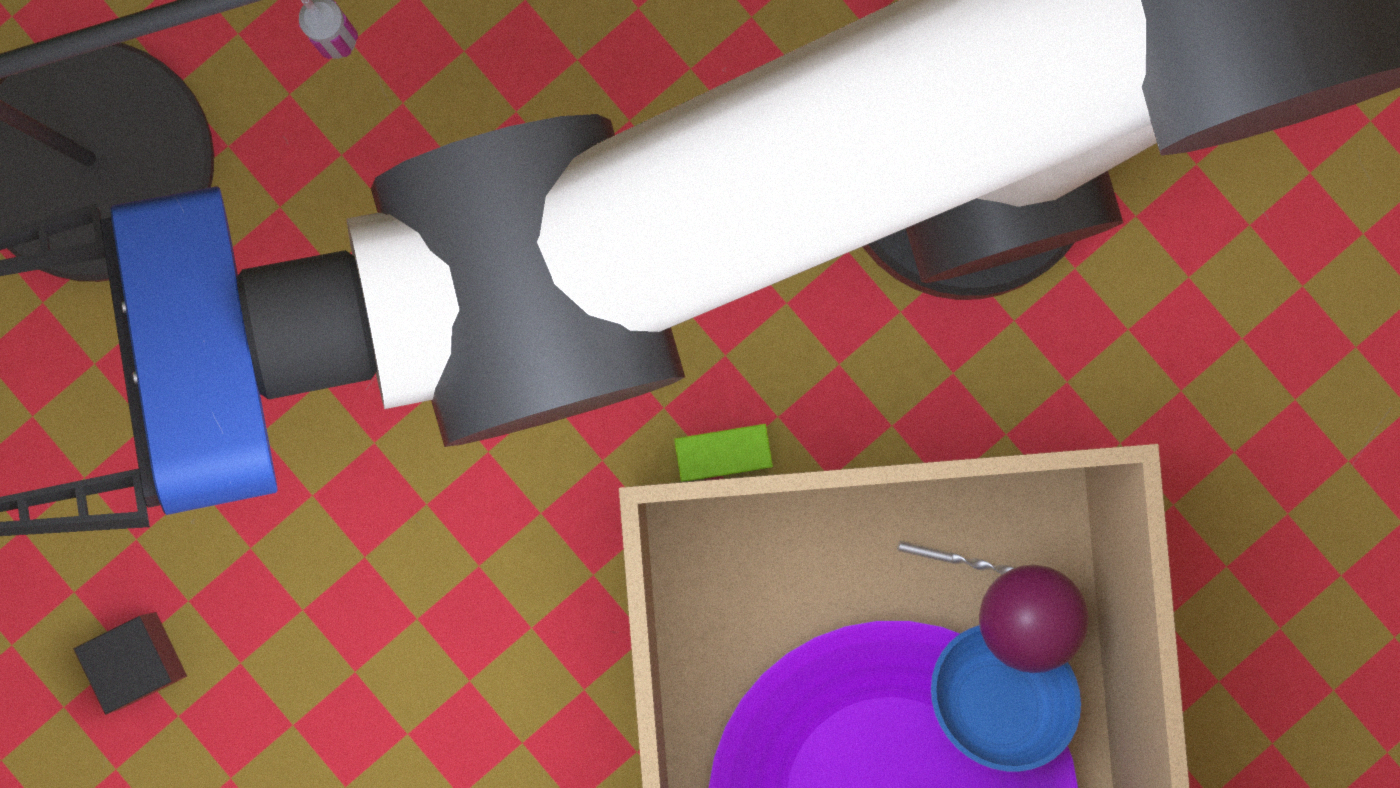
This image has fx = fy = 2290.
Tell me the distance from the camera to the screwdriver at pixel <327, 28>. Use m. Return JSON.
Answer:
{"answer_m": 1.07}
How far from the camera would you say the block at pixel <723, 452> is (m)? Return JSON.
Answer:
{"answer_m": 1.26}
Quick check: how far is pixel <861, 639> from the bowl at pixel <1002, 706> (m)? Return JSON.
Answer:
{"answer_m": 0.08}
